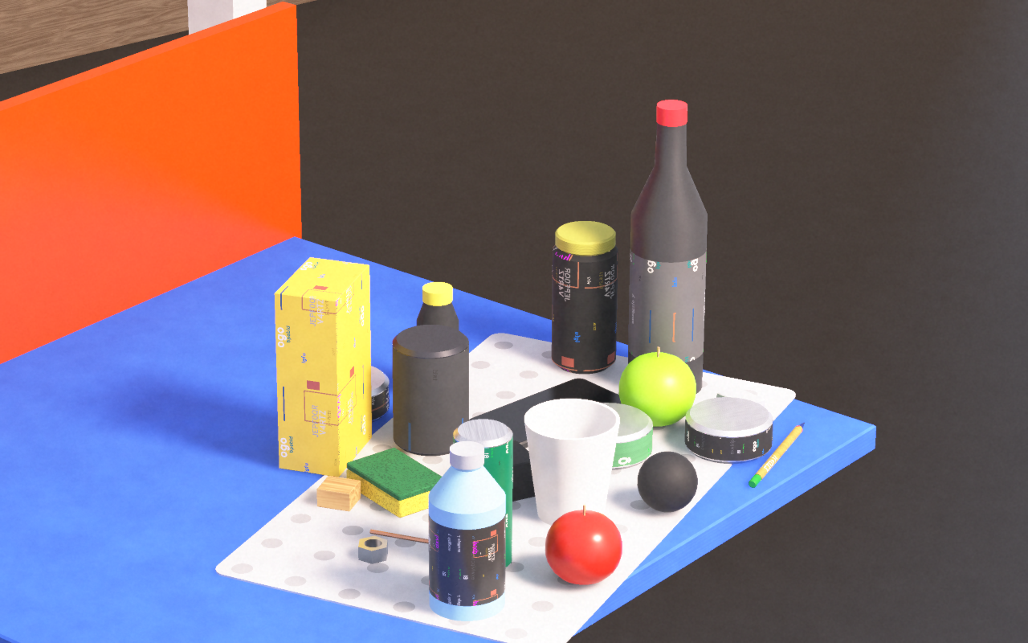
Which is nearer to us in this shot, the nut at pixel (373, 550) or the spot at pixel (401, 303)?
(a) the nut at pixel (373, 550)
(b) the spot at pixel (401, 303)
(a)
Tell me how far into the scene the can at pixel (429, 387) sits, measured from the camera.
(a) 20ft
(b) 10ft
(b)
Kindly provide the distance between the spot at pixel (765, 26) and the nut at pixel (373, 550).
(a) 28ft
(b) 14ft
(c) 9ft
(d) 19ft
(b)
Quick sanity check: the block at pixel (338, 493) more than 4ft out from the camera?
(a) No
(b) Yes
(b)
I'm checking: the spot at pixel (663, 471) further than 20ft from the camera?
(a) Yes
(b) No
(b)
